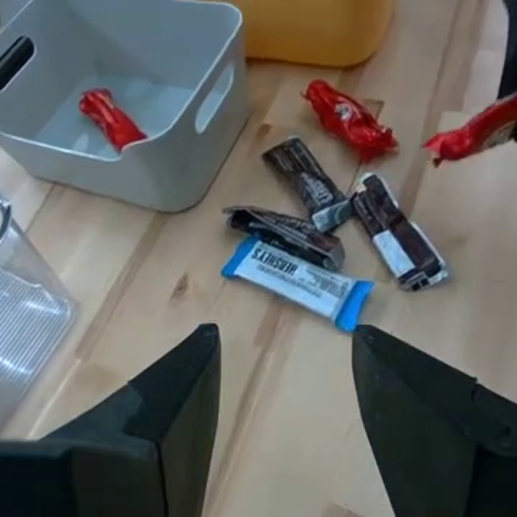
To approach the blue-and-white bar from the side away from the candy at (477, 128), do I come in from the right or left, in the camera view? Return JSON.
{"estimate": "left"}
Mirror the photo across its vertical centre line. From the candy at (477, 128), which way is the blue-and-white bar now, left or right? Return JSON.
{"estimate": "right"}
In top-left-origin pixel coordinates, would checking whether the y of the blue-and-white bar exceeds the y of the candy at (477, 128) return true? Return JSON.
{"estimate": "yes"}
